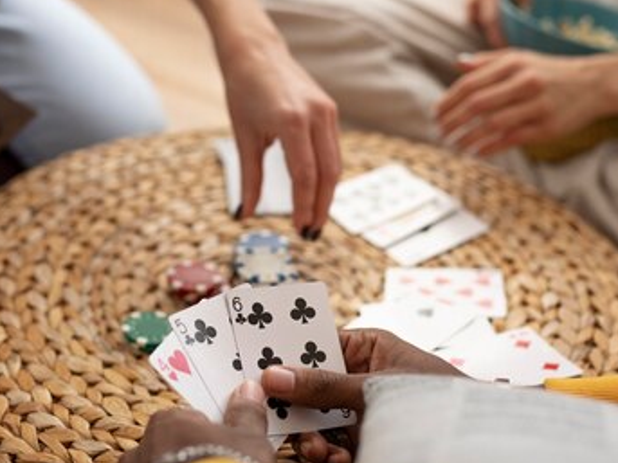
Query: What length does the poker chip at (265, 267) have?
(A) 5.9 inches
(B) 1.6 inches
(C) 11.1 inches
(D) 3.1 inches
Result: B
Query: What is the maximum extent of the playing card at (289, 344)?
(A) 1.7 inches
(B) 2.4 inches
(C) 3.4 inches
Result: C
Query: Jaw opening for the playing card at (289, 344)?
(A) 0.5 inches
(B) 2.2 inches
(C) 0.2 inches
(D) 1.0 inches
Result: B
Query: Need depth of the playing card at (289, 344) from the camera.
(A) 60.6 inches
(B) 106.8 inches
(C) 19.5 inches
(D) 34.4 inches
Result: D
Query: How much distance lies between the poker chip at (265, 267) and the playing card at (289, 344), point to point?
(A) 5.4 inches
(B) 7.6 inches
Result: A
